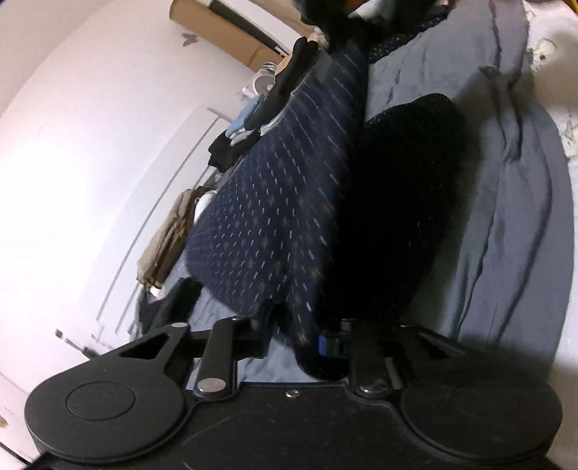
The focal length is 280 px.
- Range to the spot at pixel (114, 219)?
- Roughly 1616 mm.
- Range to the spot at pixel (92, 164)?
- Roughly 1552 mm.
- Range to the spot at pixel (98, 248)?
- Roughly 1574 mm.
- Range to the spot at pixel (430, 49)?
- Roughly 283 mm.
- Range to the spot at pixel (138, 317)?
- Roughly 1492 mm.
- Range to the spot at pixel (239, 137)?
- Roughly 1258 mm.
